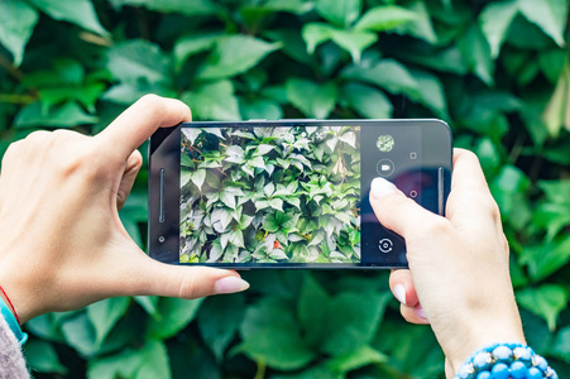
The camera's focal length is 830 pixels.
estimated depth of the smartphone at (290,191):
460 mm
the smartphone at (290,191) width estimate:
82 mm
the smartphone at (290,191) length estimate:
167 mm
